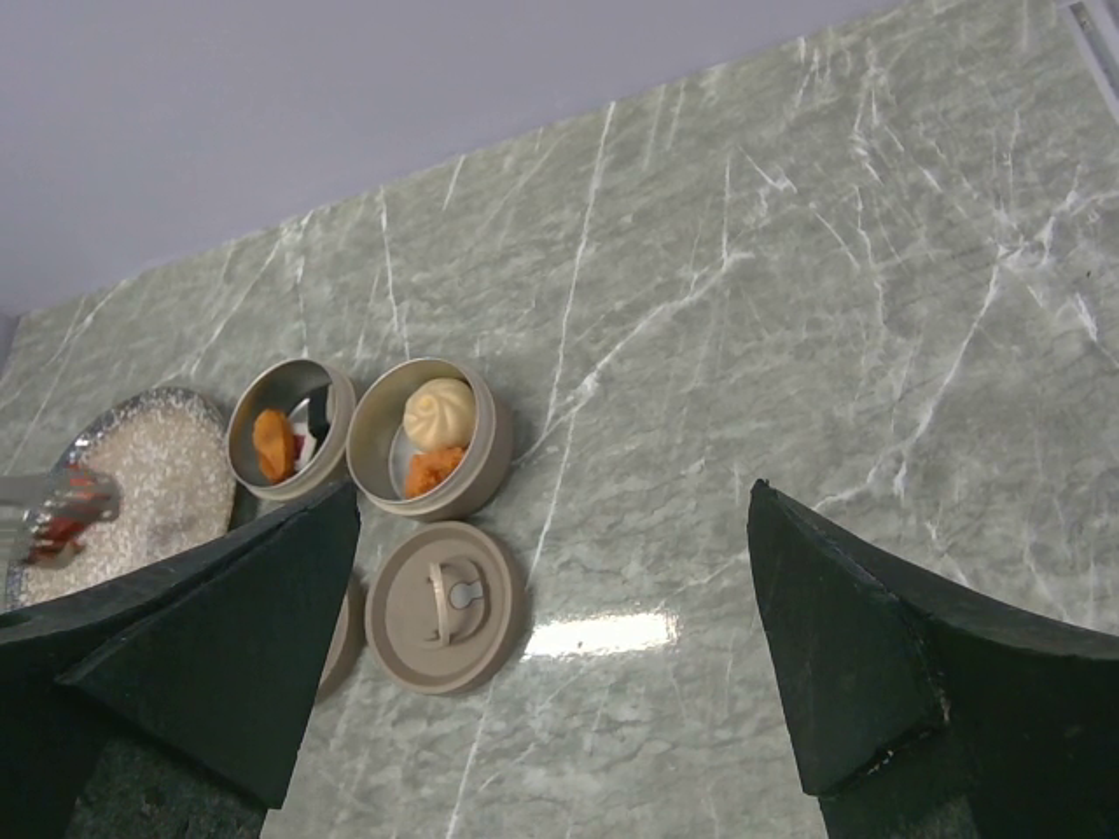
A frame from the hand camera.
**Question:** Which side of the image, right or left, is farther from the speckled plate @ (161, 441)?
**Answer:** right

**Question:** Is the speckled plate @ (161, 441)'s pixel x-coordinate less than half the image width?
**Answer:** yes

